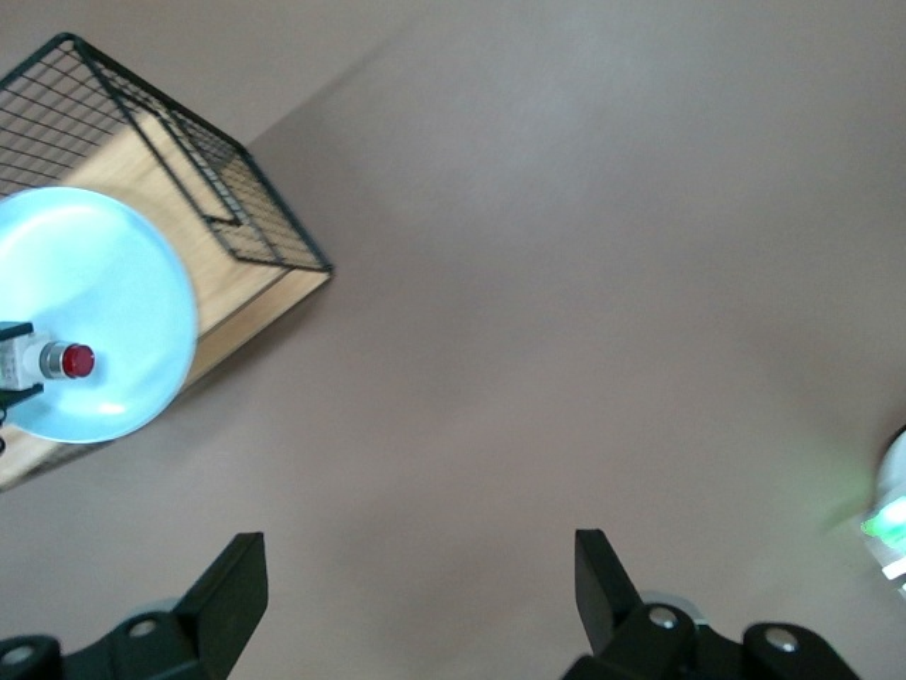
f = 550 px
Which side of the image, right or left, is farther from the red button at (77, 361)?
Answer: Right
If the image centre were the origin and the x-axis pointed right, would the red button at (77, 361)'s x value be negative or positive?
Answer: Negative
